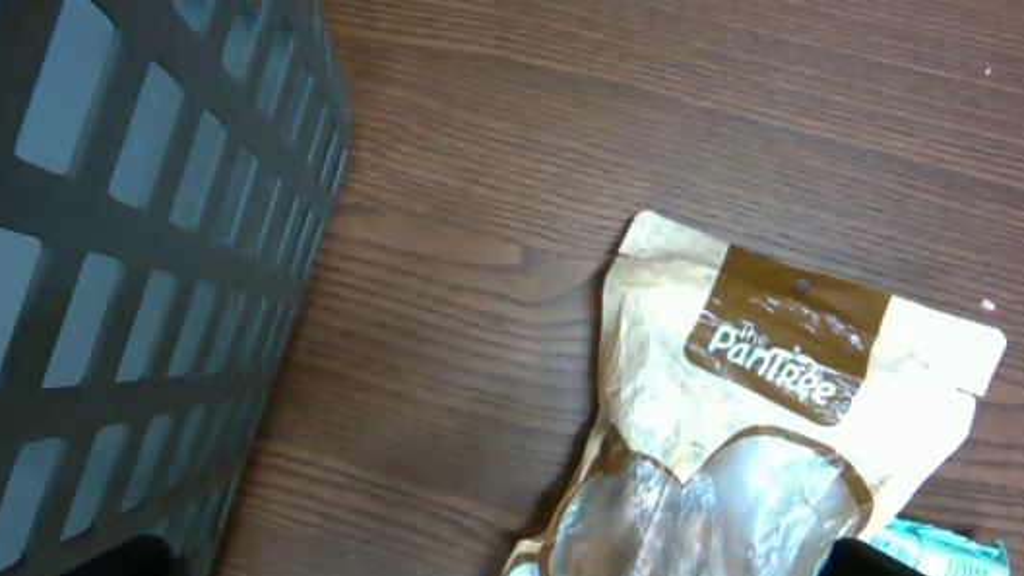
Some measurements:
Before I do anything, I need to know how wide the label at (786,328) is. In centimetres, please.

6.9

